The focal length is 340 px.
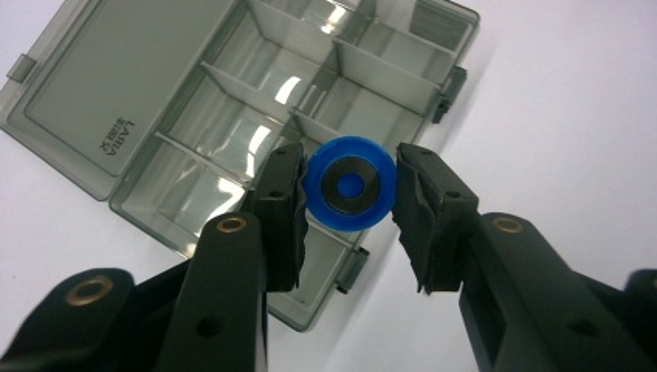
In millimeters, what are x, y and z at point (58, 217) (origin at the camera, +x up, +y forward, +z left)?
(-22, 231, 188)

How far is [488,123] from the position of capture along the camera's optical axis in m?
0.217

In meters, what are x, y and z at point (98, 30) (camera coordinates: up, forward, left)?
(0.116, 0.248, 0.171)

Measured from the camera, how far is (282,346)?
0.205 metres

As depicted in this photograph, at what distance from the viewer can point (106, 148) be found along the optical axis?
0.723 ft

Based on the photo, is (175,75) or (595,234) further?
(175,75)

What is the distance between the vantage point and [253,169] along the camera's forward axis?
224 millimetres

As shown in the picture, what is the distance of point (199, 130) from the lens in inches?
9.08

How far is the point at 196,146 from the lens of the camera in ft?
0.753

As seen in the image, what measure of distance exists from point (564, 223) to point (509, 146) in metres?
0.057

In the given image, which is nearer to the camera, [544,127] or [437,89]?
[437,89]

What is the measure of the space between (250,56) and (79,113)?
0.416ft

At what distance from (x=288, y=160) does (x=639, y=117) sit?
244 millimetres

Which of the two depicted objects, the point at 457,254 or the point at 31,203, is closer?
the point at 457,254

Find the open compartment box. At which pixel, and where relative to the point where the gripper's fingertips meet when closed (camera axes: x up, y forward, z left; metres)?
(234, 117), offset (0.043, 0.123, 0.069)

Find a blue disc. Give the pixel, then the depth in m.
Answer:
(352, 185), 0.096 m

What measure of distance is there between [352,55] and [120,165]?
162 millimetres

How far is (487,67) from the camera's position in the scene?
22.3 centimetres

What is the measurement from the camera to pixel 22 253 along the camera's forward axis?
22.8 centimetres
